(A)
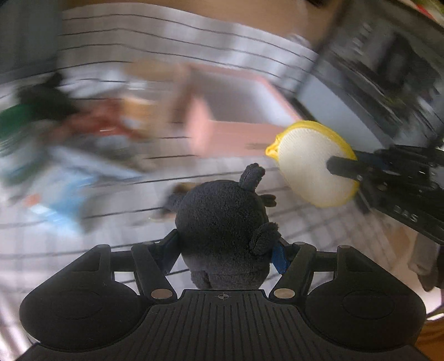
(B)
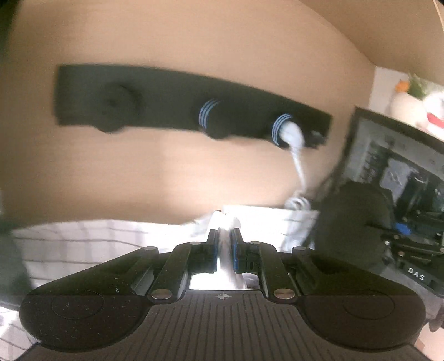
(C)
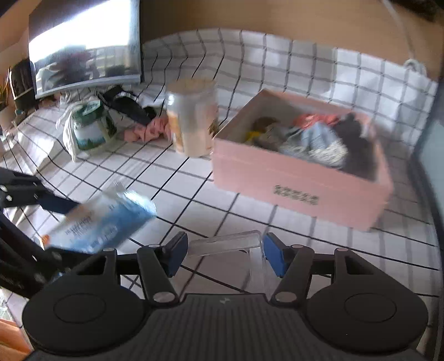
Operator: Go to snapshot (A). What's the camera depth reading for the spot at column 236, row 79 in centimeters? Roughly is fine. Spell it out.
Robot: forty-one centimetres
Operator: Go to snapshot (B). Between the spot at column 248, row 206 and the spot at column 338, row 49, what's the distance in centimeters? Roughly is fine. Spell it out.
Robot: forty centimetres
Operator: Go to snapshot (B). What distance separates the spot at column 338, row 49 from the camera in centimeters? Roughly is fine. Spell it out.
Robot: thirty-four centimetres
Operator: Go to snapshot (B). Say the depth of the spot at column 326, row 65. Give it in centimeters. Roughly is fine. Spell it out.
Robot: thirty-four centimetres
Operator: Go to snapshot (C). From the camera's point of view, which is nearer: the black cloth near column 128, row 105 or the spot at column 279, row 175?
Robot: the spot at column 279, row 175
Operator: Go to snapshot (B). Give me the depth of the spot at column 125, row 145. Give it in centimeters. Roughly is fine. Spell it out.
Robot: twenty-seven centimetres
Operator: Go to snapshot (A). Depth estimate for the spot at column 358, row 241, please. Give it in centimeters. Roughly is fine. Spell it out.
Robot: twenty-nine centimetres
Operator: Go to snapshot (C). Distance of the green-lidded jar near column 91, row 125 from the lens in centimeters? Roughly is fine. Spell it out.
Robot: twenty-nine centimetres
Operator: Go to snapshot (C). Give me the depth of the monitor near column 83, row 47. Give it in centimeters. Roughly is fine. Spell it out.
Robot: thirty-four centimetres
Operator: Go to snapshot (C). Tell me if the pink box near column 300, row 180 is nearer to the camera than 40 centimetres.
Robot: yep
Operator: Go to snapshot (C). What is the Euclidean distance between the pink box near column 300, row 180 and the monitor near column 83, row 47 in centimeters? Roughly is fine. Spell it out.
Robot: fifty-six centimetres
